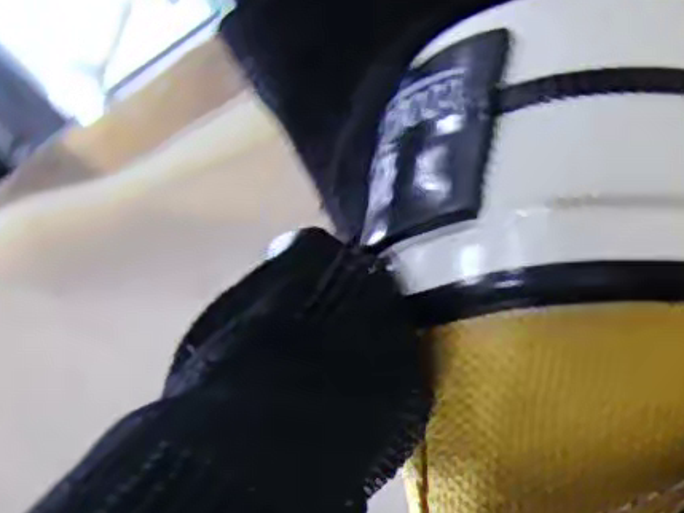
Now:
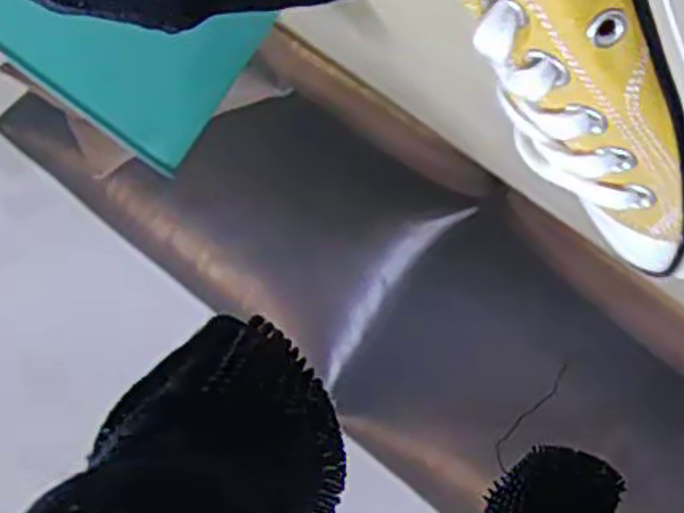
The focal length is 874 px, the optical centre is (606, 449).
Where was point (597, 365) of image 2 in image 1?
out of view
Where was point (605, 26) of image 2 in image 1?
moved
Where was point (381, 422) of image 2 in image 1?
out of view
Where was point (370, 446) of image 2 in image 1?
out of view
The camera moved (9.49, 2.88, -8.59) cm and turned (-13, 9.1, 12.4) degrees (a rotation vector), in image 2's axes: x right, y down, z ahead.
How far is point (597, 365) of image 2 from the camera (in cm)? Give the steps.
Match in image 1: out of view, so can't triangulate
Depth ≈ 60.9 cm
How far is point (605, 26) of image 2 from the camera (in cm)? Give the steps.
Match in image 1: it moved, so can't triangulate
Depth ≈ 20.5 cm
